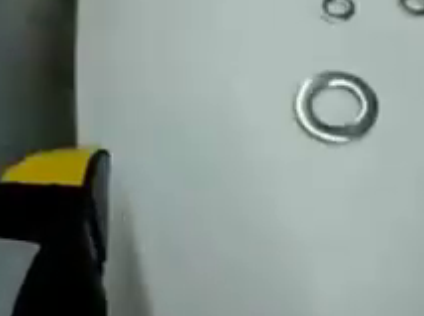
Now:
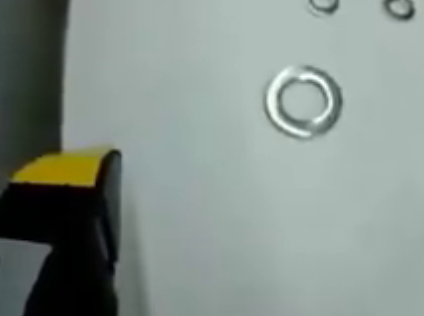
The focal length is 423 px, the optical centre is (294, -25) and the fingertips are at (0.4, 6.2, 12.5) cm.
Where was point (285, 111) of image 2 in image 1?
[317, 119]
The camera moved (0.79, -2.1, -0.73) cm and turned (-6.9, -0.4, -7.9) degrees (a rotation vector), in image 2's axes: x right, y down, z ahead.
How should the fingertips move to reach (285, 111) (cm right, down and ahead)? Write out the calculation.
In image 1: (317, 119)
Lens distortion: small
With the camera's turn undone = (317, 119) rotated by (6.9, 0.4, 7.9) degrees = (303, 66)
Disparity in y = 66 − 111 = -45 px
Pixels from centre = 66 − (-25) = 91 px
Depth = (focal length × move down − pixels from centre × move ahead) ÷ disparity = (423 × (-2.1) − 91 × (-0.73)) ÷ (-45) = (-888.3 − (-66.43)) ÷ (-45) = -821.87 ÷ (-45) = 18.3 cm
Right of the camera ≈ -0.4 cm
Down from the camera ≈ 6.1 cm
From the fingertips = (right, down, depth) − fingertips = (-0.4, 6.1, 18.3) − (0.4, 6.2, 12.5) = (-0.8, -0.1, 5.8) cm
Would the fingertips close on that exact spot? no
